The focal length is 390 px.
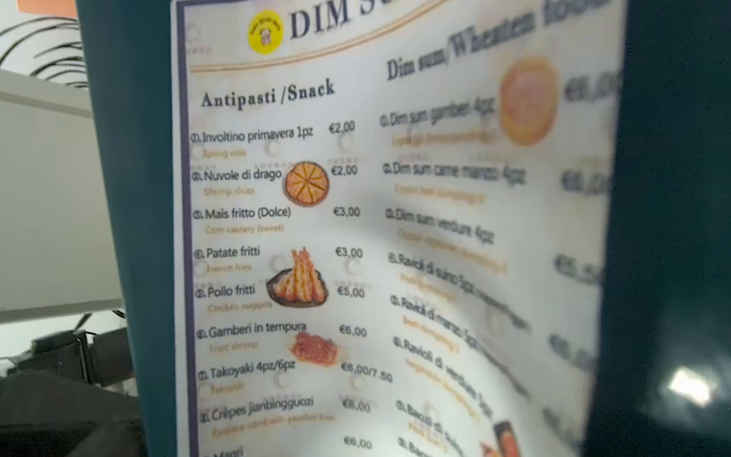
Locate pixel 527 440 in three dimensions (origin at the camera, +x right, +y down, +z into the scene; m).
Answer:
(0.032, 0.040, 0.087)

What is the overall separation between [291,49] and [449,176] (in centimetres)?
5.7

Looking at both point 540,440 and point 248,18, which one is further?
point 248,18

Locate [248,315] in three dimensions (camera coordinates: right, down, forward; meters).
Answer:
(-0.036, 0.024, 0.115)

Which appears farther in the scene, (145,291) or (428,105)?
(145,291)

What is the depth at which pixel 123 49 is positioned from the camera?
11.3 centimetres

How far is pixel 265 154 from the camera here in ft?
0.375

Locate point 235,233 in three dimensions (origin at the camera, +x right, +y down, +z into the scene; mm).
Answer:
(-40, 1, 114)

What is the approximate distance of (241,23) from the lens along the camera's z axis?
0.111 m

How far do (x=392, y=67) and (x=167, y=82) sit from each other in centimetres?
7.1

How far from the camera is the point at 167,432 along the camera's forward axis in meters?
0.110

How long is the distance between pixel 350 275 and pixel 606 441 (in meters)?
0.064

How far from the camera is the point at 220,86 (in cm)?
11.3

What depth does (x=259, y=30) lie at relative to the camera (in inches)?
4.38

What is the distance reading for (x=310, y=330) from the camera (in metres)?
0.118

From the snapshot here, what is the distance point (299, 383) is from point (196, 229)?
0.175 ft

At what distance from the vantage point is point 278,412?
11.6 centimetres

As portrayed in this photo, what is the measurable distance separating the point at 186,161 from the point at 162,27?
0.041 meters

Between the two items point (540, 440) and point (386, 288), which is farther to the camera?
point (386, 288)

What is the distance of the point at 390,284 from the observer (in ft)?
0.370

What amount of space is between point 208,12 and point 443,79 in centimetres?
7.3
